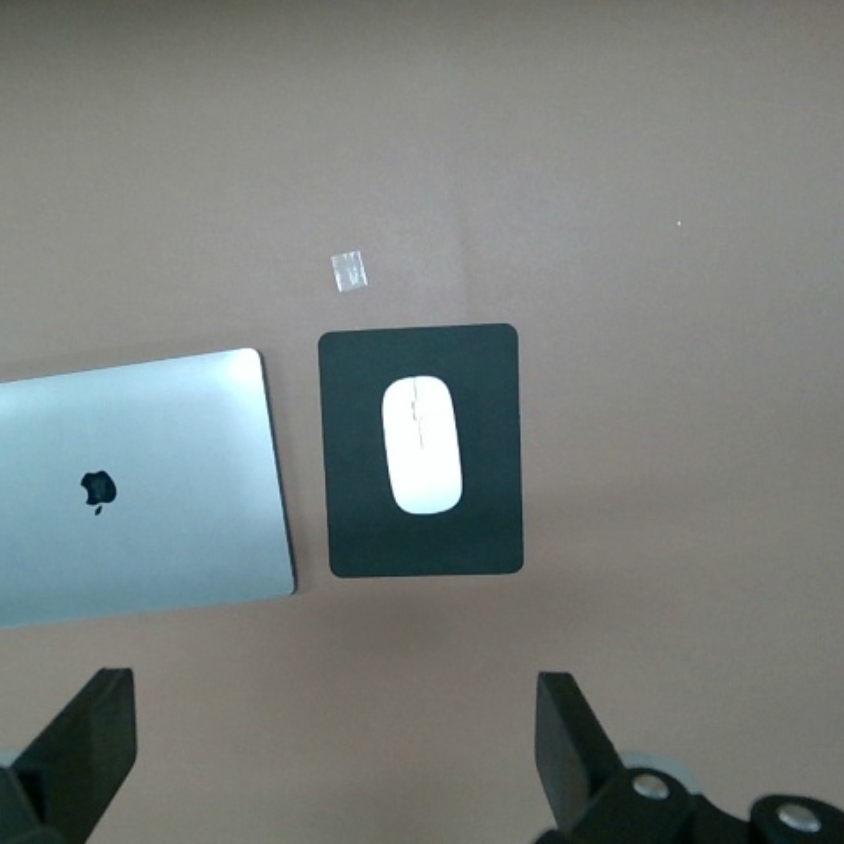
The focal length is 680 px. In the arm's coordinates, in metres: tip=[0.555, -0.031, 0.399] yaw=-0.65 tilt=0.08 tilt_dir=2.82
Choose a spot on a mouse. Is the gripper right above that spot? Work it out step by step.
Mouse: at (419, 417)
Going straight down, the gripper lands at: (406, 449)
Offset right in the picture ≈ 0.011 m
Offset up in the picture ≈ 0.026 m
Picture right, in the arm's axes = (cos(yaw), sin(yaw)) = (cos(-0.65), sin(-0.65)) = (0.796, -0.605)
Picture up, in the arm's axes = (-sin(yaw), cos(yaw)) = (0.605, 0.796)
Move = offset right * picture right + offset up * picture up = 0.011 * (0.796, -0.605) + 0.026 * (0.605, 0.796) = (0.024, 0.014) m
Target = tip + move = (0.555, -0.031) + (0.024, 0.014) = (0.579, -0.017) m
Distance to move = sqrt(0.024^2 + 0.014^2) = 0.028 m
Lined up (within 0.02 m)? 0.028 >= 0.02, so no
